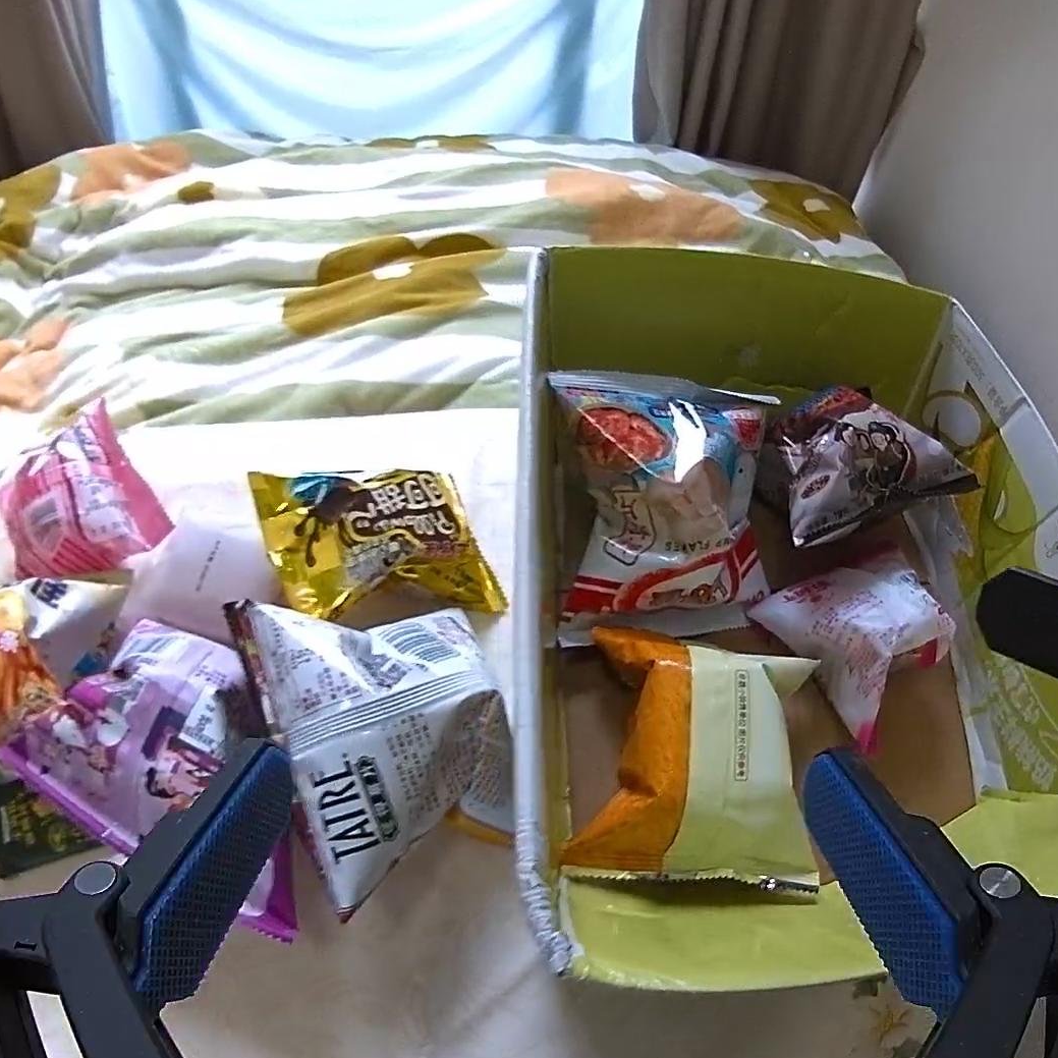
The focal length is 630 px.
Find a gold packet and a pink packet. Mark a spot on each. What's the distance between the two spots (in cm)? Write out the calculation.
Gold packet: pixel (338, 535), depth: about 27.0 cm
Pink packet: pixel (78, 507), depth: about 26.1 cm
Difference across the image: about 15.4 cm
Depth difference = 27.0 - 26.1 = 0.9 cm
Distance = sqrt(difference across the image^2 + depth difference^2) = sqrt(15.4^2 + 0.9^2) = 15.4 cm
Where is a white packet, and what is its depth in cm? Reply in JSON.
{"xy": [865, 617], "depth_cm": 25.8}
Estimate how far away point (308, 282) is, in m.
0.742
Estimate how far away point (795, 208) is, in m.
0.953
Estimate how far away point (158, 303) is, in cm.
71.1
